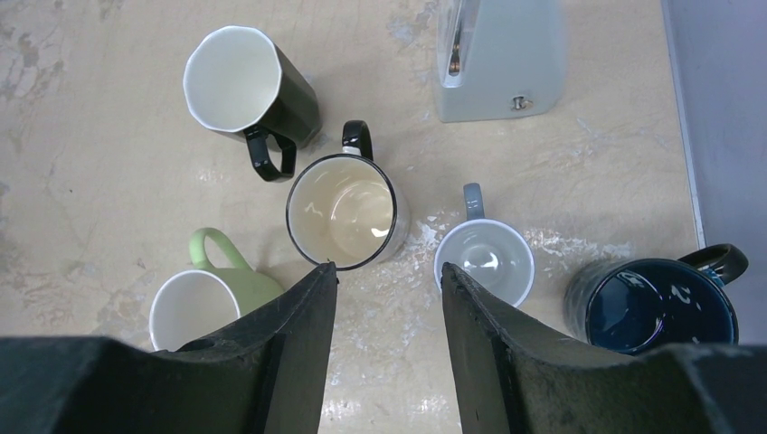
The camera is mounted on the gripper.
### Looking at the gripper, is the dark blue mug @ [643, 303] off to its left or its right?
right

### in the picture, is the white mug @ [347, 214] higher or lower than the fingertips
higher

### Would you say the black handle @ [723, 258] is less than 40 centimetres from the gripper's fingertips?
yes

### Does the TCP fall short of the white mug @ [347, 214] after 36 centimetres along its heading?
no

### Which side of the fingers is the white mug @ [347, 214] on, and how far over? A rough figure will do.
4 centimetres left

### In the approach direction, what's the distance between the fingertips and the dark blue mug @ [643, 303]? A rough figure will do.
9 centimetres

